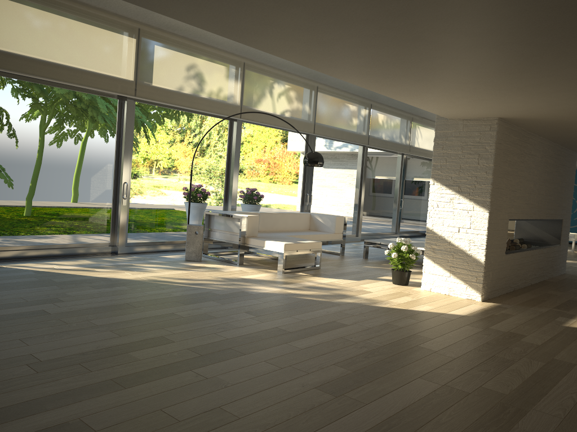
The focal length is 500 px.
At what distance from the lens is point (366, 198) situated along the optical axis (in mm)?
11167

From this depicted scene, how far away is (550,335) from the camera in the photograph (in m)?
4.13

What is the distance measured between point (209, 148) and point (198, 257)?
195 cm

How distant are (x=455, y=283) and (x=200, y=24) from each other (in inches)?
157

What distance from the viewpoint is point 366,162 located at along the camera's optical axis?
1080cm

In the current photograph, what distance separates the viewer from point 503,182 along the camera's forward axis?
216 inches

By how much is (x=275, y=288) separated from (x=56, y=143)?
3233 millimetres

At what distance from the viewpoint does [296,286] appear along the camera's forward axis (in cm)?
543

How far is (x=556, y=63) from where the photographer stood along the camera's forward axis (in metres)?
3.11

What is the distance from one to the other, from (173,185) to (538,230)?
5.72 metres

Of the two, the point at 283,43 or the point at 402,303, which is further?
the point at 402,303

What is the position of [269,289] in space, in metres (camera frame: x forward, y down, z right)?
(5.15, 0.82, -0.19)

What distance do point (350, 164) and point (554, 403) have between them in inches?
314

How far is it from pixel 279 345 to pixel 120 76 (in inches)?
175

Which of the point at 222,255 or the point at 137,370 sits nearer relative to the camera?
the point at 137,370

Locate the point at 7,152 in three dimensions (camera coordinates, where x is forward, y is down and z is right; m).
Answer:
(5.63, -0.64, -3.17)

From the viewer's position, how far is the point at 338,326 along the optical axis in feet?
12.9

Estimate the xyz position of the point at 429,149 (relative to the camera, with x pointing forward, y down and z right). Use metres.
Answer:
(12.93, -1.55, 3.64)

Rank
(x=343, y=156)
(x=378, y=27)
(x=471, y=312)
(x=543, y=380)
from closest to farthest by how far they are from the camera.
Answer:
(x=378, y=27)
(x=543, y=380)
(x=471, y=312)
(x=343, y=156)

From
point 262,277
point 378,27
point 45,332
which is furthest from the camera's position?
point 262,277

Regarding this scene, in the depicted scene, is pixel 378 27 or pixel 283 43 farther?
pixel 283 43

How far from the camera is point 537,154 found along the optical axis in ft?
21.0

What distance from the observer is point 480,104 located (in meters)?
4.58
